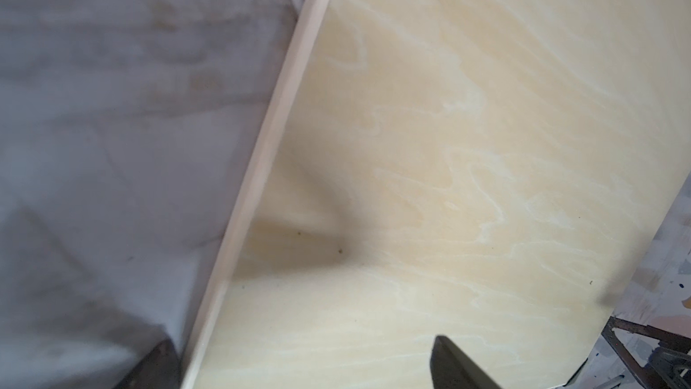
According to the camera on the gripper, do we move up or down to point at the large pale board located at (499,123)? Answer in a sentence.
For the jaws to point directly at the large pale board, the camera frame direction is up.
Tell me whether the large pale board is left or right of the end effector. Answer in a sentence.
To reach the large pale board, the hand has to go right.
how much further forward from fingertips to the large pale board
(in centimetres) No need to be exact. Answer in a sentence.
In the gripper's forward direction, the gap from the tips to the large pale board measures 6 cm.
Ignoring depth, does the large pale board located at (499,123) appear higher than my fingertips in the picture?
Yes.
